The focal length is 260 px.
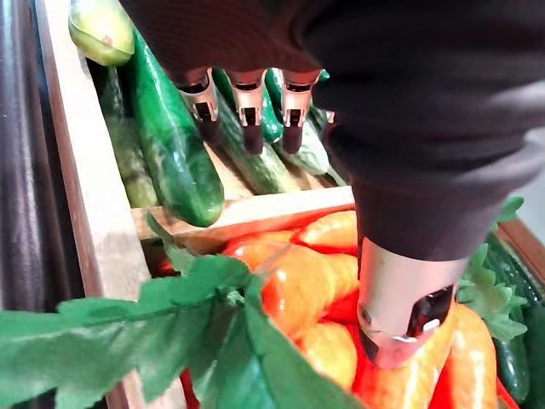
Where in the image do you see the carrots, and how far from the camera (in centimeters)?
[298,282], 11.0 centimeters

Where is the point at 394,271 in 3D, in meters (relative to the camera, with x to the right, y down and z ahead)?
(0.032, 0.017, 0.073)

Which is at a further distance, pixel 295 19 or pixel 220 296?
pixel 220 296

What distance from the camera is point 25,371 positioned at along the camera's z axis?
0.207 feet

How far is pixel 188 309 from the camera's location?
3.45 inches

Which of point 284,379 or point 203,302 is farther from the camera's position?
point 203,302

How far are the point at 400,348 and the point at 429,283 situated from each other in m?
0.028

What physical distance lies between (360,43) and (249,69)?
4.7 cm

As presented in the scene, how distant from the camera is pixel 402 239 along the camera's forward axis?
0.067m

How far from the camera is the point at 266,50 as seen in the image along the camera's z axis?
0.073 meters

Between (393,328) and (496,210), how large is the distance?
0.045 m

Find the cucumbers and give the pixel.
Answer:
(171, 149)

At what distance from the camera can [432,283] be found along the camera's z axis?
2.81 inches

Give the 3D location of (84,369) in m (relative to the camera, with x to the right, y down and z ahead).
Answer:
(-0.055, 0.045, 0.073)

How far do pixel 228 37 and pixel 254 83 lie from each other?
0.064m

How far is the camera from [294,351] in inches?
2.81

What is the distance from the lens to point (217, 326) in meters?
0.084

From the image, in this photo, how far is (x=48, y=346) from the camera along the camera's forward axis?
2.71 inches
